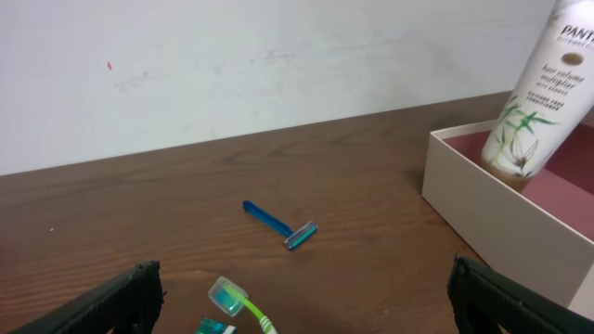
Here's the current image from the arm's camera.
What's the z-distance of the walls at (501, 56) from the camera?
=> Depth: 0.630 m.
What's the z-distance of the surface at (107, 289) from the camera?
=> Depth: 0.072 m.
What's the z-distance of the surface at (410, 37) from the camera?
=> Depth: 0.574 m.
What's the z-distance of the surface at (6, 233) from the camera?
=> Depth: 0.408 m.
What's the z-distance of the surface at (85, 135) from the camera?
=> Depth: 0.554 m.
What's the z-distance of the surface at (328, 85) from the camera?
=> Depth: 0.591 m.
